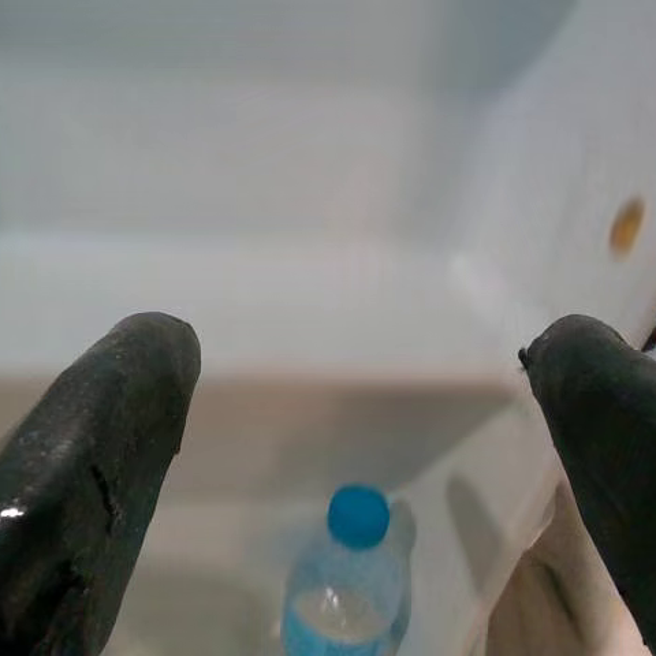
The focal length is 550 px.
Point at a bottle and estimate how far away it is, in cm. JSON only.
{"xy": [350, 581], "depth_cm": 24.0}
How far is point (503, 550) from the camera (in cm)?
20.1
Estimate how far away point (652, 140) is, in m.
0.129
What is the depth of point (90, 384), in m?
0.068
